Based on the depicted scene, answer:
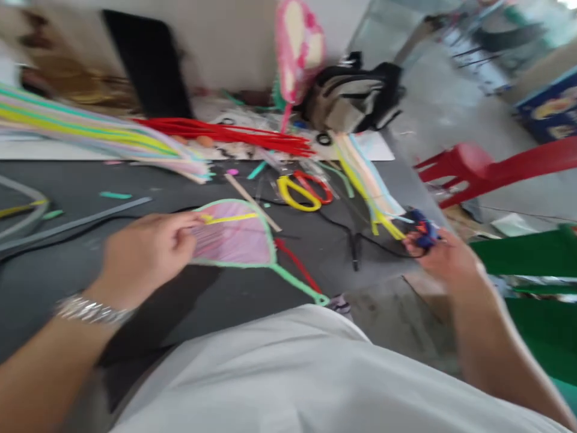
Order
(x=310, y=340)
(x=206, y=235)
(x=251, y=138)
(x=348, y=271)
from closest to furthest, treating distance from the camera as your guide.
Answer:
(x=310, y=340), (x=206, y=235), (x=348, y=271), (x=251, y=138)

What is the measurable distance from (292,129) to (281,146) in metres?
0.089

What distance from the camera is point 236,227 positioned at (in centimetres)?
32.7

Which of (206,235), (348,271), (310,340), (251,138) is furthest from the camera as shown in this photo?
(251,138)

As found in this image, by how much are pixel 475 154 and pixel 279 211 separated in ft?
5.416

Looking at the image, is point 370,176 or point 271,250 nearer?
point 271,250

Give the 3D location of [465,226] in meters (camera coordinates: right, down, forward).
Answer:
(1.361, 0.106, 1.371)

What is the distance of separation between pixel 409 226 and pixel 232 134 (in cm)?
43.5

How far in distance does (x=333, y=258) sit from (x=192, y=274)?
223 millimetres

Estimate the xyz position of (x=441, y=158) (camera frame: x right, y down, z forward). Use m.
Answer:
(1.048, -0.528, 1.232)

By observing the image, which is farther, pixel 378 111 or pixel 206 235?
pixel 378 111

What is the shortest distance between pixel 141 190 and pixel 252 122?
27.8 centimetres

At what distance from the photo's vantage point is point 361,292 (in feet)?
3.361

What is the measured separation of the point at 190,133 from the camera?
37.0cm

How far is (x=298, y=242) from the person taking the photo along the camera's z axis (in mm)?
340

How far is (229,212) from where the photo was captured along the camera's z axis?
1.085 feet

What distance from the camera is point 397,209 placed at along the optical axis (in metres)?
0.390

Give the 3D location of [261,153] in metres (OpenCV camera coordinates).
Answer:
(-0.051, -0.167, 0.398)

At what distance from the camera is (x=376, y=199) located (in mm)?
391

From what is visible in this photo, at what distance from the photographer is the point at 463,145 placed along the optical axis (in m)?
1.196

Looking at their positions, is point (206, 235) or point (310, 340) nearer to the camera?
point (310, 340)

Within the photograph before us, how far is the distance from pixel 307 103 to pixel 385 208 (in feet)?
1.192

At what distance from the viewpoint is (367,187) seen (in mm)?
398
